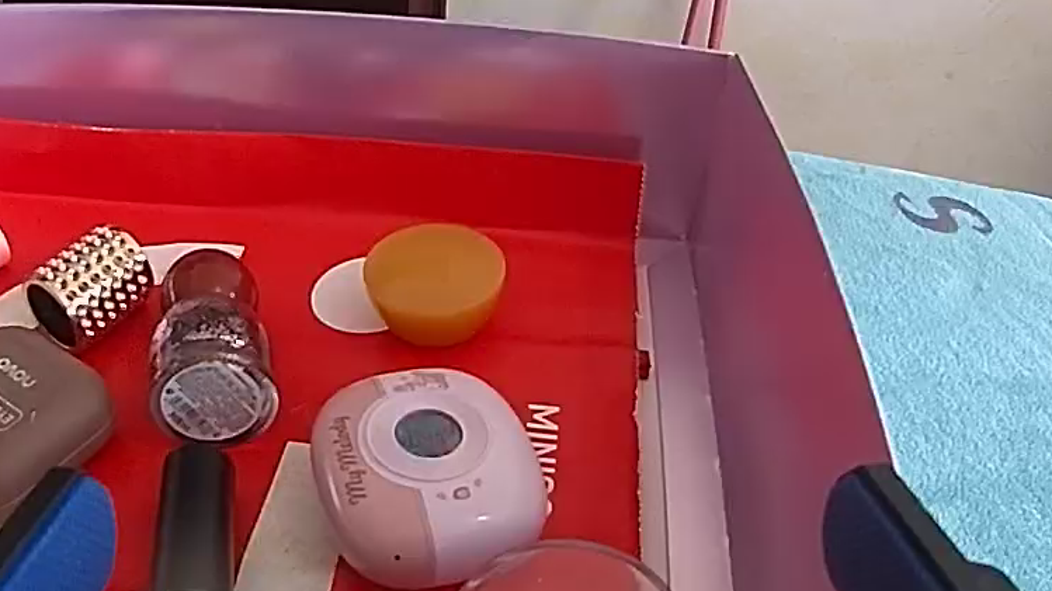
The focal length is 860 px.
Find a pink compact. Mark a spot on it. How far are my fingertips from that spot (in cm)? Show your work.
Where the fingertips would meet: at (474, 464), depth ≈ 12.9 cm
Pink compact: at (429, 479), depth ≈ 15.9 cm
Forward = object depth − fingertip depth = 15.9 − 12.9 = 3.0 cm
Right of the fingertips ≈ -0.8 cm
Down from the fingertips ≈ 1.1 cm
Straight-line distance = √(forward² + right² + down²) = √(3.0² + (-0.8)² + 1.1²) = 3.3 cm
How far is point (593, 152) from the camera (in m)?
0.253
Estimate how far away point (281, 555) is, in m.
0.170
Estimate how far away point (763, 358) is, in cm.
17.7
